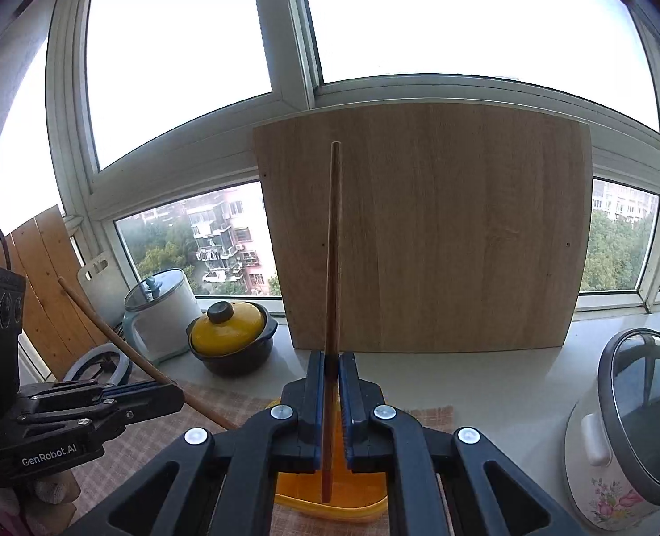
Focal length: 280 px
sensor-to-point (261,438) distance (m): 0.065
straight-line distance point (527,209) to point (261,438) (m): 0.433
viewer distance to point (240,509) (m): 0.040
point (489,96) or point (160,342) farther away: point (160,342)
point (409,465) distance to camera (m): 0.055
